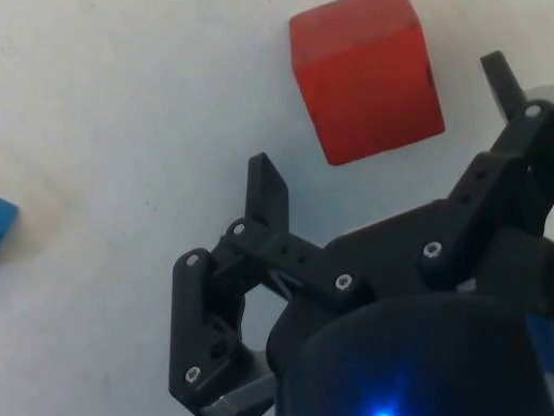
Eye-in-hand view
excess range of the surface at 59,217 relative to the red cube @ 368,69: 10.6 cm
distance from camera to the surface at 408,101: 24.3 cm
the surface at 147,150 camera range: 31.9 cm
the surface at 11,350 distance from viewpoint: 40.2 cm
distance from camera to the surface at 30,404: 43.4 cm
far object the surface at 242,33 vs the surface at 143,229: The surface at 143,229
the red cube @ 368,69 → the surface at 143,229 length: 16.5 cm
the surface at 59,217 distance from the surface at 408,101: 19.5 cm
